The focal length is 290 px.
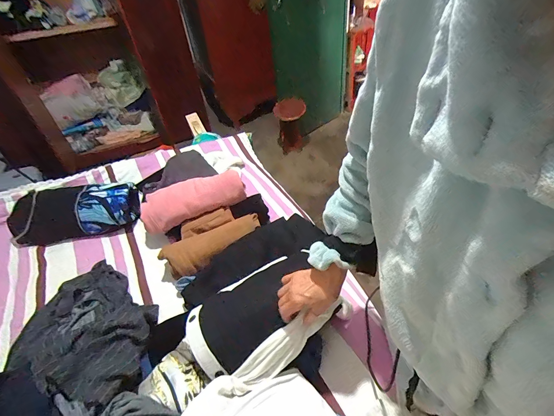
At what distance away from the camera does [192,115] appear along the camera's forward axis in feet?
5.07

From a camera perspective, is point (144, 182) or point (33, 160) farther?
point (33, 160)

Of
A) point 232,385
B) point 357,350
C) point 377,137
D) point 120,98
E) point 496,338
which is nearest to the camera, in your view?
point 496,338

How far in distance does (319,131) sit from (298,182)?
513 mm

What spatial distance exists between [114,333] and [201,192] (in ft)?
1.33

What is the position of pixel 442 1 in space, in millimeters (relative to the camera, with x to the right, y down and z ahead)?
(102, -127, 176)

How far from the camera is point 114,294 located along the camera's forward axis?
0.75 metres

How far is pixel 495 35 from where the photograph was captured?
12.2 cm

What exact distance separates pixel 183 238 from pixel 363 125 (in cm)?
62.2

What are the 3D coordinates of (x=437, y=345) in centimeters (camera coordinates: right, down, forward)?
(14.1, 12.1, 25.2)

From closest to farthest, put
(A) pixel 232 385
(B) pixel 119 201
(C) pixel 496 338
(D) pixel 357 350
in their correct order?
(C) pixel 496 338 < (A) pixel 232 385 < (D) pixel 357 350 < (B) pixel 119 201

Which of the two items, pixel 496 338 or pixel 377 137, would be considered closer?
pixel 496 338

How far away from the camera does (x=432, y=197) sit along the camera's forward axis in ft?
0.68

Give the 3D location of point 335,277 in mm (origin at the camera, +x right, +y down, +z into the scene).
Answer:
(100, 119, 491)

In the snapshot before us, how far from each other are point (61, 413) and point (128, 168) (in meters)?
0.85

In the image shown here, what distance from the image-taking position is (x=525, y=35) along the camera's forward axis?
0.12 m

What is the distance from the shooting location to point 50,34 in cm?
158.2

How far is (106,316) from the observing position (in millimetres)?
679

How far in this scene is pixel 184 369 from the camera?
1.809 feet

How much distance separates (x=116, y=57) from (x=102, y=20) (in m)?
0.59

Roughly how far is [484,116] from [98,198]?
101.2 centimetres

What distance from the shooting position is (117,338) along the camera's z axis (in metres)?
0.62

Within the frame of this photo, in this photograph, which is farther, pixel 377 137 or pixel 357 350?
pixel 357 350
